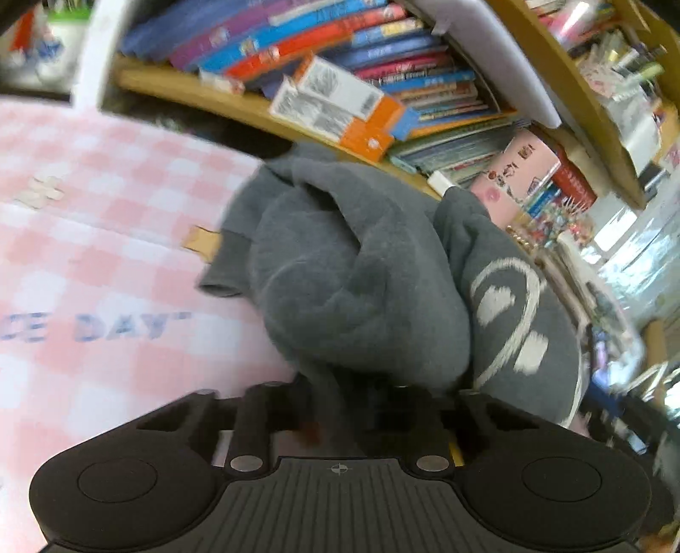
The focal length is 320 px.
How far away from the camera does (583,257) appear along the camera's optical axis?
1.605ft

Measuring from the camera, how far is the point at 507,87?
30.0 centimetres

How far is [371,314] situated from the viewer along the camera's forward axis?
4.12 inches

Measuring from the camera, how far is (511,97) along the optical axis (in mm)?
319

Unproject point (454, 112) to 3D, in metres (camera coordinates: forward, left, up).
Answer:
(0.381, -0.163, 0.260)

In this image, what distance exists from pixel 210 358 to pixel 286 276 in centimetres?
7.8

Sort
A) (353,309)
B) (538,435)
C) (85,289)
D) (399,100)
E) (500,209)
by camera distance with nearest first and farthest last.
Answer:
(538,435) → (353,309) → (85,289) → (399,100) → (500,209)

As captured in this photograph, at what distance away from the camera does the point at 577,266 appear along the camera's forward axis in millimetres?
453

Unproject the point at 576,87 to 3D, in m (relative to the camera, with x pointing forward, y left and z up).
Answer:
(0.280, -0.332, 0.291)

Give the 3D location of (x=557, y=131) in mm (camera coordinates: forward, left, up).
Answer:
(451, -422, 317)

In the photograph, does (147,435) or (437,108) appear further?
(437,108)

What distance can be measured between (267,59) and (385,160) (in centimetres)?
20.9

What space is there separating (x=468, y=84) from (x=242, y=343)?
44.3 centimetres

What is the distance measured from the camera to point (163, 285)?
169 mm

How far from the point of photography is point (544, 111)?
0.934 ft

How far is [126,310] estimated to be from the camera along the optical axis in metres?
0.146

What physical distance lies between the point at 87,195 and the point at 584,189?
0.780 metres

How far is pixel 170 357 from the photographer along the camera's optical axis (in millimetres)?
145

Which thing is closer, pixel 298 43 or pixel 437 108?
pixel 298 43

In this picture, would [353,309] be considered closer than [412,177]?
Yes

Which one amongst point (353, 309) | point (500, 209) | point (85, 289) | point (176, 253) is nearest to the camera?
point (353, 309)

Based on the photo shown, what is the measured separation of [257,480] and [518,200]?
0.472 metres

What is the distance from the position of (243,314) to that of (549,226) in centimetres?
60.9
